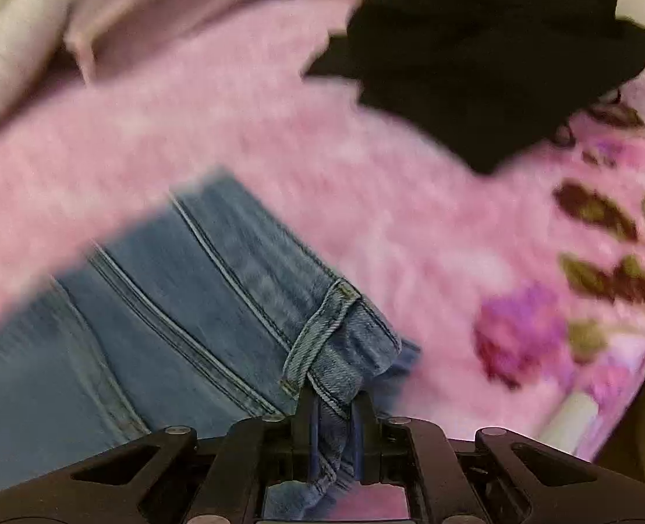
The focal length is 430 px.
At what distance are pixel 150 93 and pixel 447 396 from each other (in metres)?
0.507

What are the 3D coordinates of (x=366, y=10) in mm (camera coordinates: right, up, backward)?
(34, 210, -317)

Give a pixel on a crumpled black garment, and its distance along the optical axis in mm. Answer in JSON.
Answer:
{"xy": [488, 39], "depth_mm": 280}

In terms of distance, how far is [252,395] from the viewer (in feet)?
0.499

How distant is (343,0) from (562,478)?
29.80 inches

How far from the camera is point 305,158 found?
32.0cm

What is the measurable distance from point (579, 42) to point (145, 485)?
0.381m

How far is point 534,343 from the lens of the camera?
18.2cm

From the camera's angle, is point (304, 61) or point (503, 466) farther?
point (304, 61)

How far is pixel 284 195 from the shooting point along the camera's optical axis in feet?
0.947

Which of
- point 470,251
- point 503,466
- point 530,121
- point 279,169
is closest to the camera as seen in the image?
point 503,466

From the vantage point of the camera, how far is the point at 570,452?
150 mm

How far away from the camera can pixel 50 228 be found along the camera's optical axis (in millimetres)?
329

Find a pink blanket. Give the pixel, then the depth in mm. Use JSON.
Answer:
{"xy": [395, 219], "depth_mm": 255}

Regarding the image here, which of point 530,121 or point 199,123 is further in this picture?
point 199,123

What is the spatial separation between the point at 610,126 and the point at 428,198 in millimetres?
188

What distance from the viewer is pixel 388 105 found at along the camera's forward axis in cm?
33.5

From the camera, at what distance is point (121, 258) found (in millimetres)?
191

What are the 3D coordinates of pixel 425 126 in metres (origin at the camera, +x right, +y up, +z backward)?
(0.076, 0.103, -0.309)
